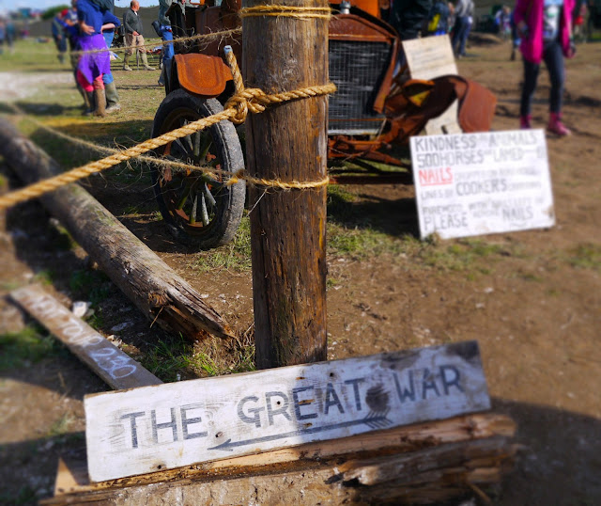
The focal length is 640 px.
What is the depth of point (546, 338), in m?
3.674
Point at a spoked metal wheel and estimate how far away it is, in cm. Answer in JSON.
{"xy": [197, 189], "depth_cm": 302.4}
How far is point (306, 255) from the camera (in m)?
2.638
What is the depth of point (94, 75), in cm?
250.6
